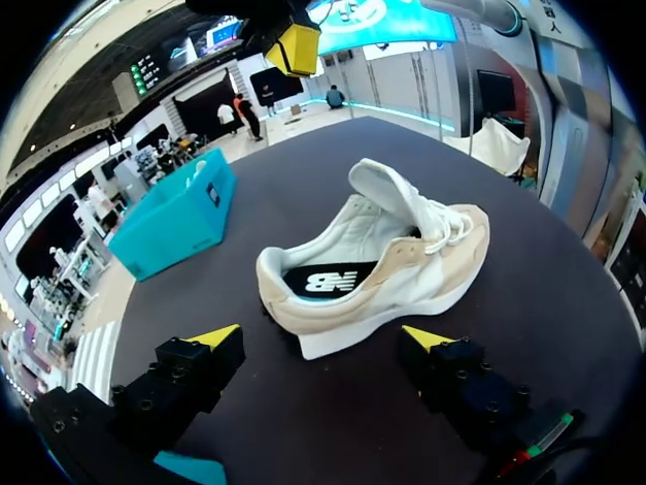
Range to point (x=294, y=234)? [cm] 38.3cm
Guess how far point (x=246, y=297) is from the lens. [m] 0.305m
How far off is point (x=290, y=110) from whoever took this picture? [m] 6.498m
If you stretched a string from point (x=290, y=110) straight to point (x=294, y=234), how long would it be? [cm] 768.3cm
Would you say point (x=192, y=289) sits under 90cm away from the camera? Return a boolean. true
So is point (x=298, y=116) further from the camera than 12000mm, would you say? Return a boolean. false
